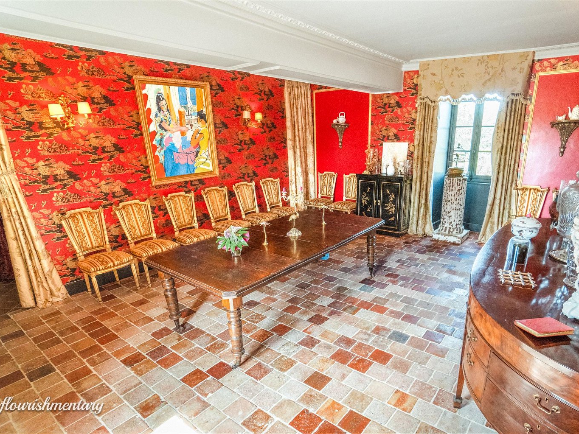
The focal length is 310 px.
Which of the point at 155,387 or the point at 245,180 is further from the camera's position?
the point at 245,180

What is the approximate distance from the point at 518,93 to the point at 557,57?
656 mm

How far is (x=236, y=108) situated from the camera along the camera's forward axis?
5.77 m

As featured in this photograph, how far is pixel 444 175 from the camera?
630 centimetres

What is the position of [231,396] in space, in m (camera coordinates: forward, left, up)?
(2.43, 0.45, -1.42)

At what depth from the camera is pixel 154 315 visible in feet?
11.8

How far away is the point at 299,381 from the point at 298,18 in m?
3.53

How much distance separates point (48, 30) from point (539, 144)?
20.8 ft

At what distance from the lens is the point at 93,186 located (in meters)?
4.27

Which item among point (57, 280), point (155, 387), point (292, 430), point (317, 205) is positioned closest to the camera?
point (292, 430)

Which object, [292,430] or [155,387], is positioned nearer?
[292,430]

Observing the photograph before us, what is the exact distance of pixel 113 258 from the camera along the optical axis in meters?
4.06

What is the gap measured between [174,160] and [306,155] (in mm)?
3287

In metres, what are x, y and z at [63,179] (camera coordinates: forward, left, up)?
(4.01, 2.94, 0.49)

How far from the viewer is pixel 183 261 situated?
10.1ft

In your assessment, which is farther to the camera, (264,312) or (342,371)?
(264,312)

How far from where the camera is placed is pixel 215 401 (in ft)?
7.81

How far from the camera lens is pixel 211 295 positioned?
4079 mm

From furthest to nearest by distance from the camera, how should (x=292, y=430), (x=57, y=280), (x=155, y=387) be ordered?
(x=57, y=280), (x=155, y=387), (x=292, y=430)

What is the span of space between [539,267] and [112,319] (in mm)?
4146

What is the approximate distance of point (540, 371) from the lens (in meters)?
1.33

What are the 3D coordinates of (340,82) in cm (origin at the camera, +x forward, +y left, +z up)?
(479, -80, 210)

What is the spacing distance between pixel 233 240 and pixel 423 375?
6.83ft
